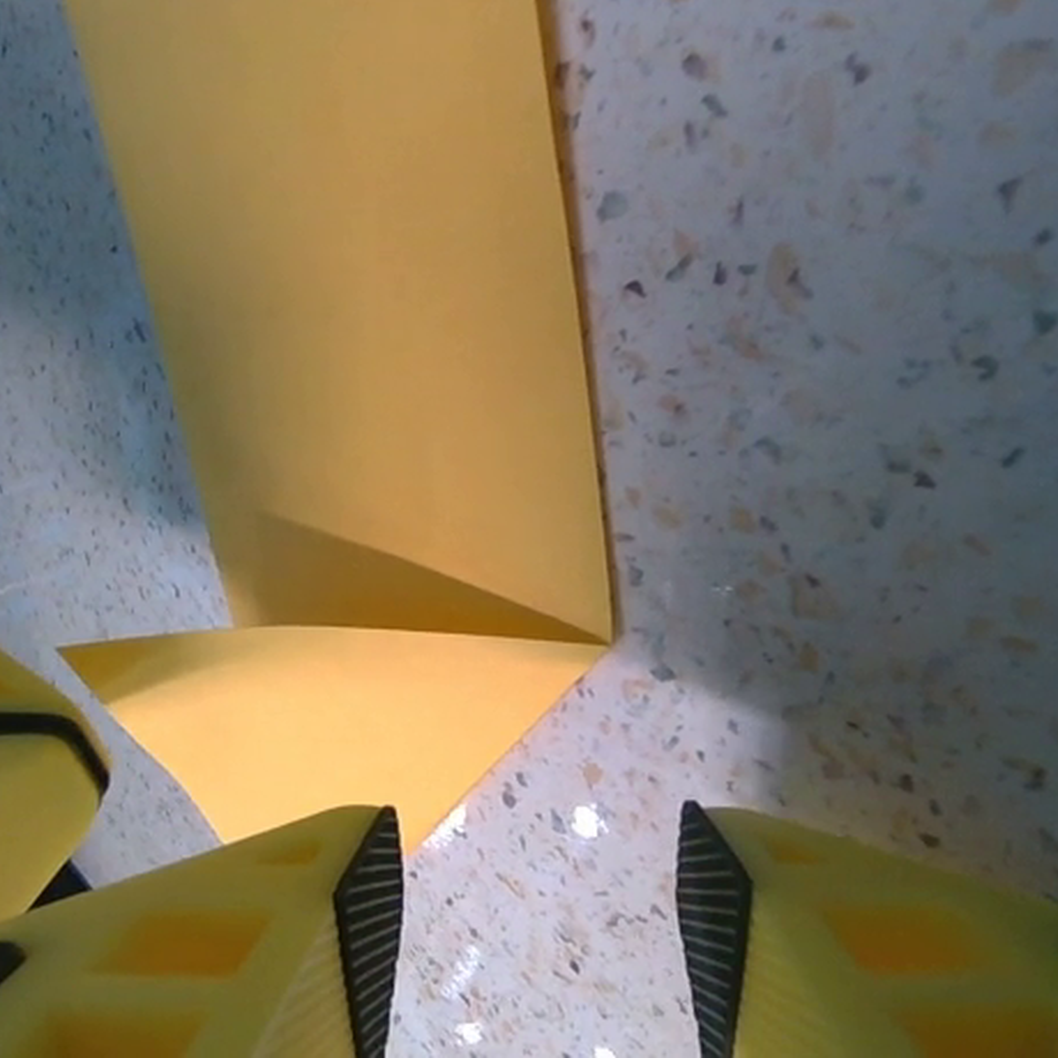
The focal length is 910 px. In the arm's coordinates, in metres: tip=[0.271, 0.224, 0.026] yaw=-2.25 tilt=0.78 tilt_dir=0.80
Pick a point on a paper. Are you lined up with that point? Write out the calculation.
Paper: at (326, 118)
Going straight down, the gripper lands at: (662, 758)
Offset right in the image ≈ -0.055 m
Offset up in the image ≈ 0.071 m
Image right, in the arm's axes = (cos(yaw), sin(yaw)) = (cos(-2.25), sin(-2.25)) = (-0.628, -0.778)
Image up, in the arm's axes = (-sin(yaw), cos(yaw)) = (0.778, -0.628)
Move = offset right · image right + offset up · image up = -0.055 · (-0.628, -0.778) + 0.071 · (0.778, -0.628) = (0.090, -0.002) m
Target = tip + move = (0.271, 0.224) + (0.090, -0.002) = (0.361, 0.222) m
Length of the move = √(0.090² + (-0.002)²) = 0.090 m
Lined up (within 0.02 m)? 0.090 ≥ 0.02, so no
